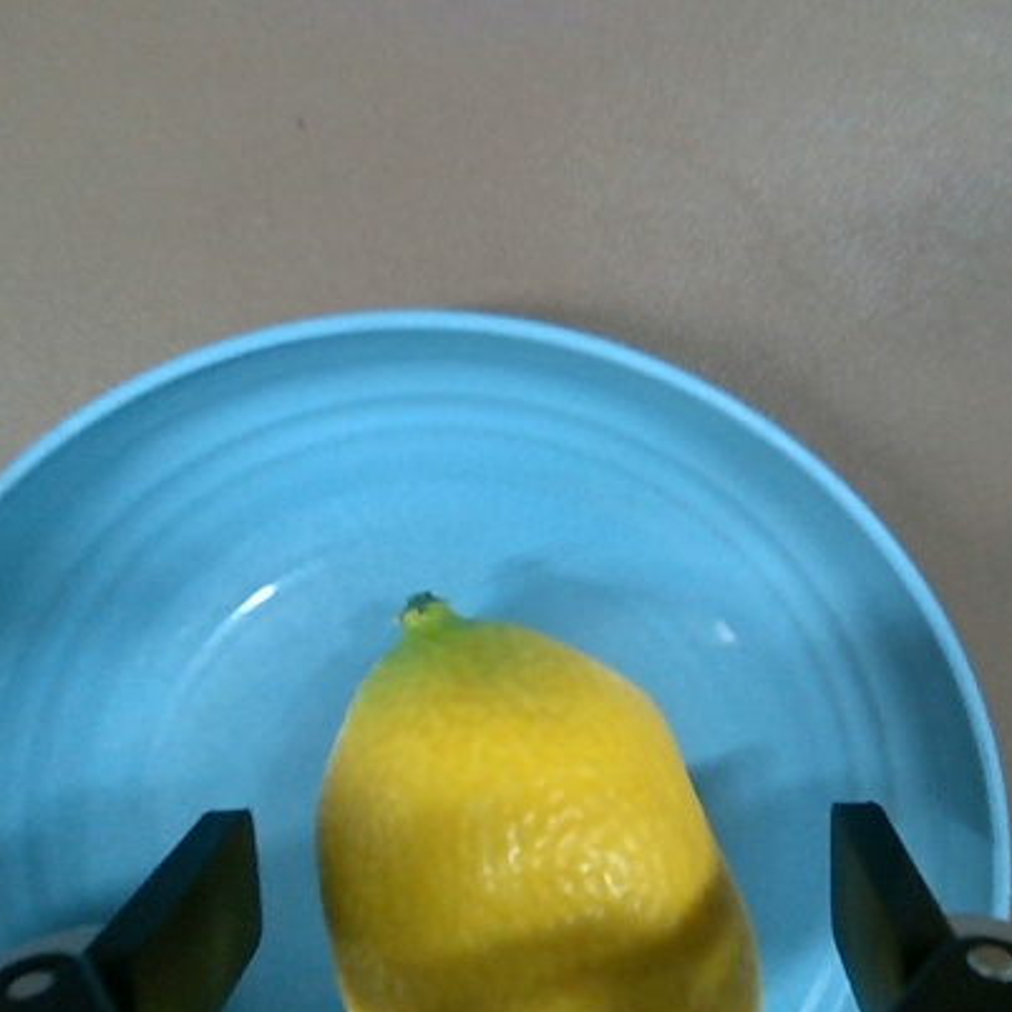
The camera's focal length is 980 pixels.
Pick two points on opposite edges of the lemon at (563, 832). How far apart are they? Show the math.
Actual size ≈ 5.4 cm
Edge pixels: (318, 832), (713, 832)
Apparent size = 713 - 318 = 395 px
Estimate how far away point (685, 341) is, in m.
0.176
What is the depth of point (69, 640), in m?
0.160
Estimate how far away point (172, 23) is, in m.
0.168
